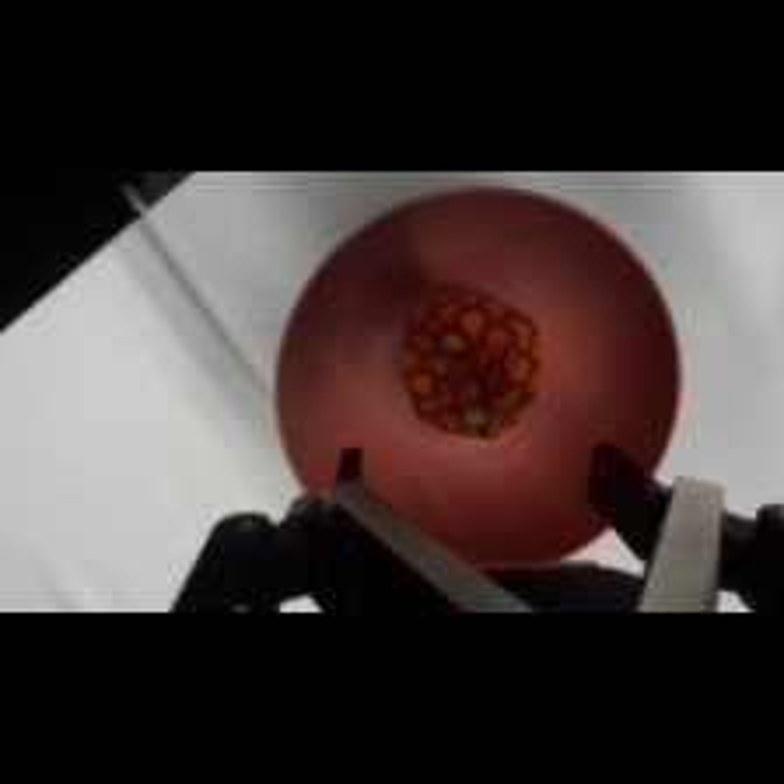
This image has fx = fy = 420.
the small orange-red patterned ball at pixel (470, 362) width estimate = 7.2 centimeters
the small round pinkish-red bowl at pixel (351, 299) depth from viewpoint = 20.8 centimeters
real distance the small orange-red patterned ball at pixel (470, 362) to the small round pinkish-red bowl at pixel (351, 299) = 7.1 centimeters
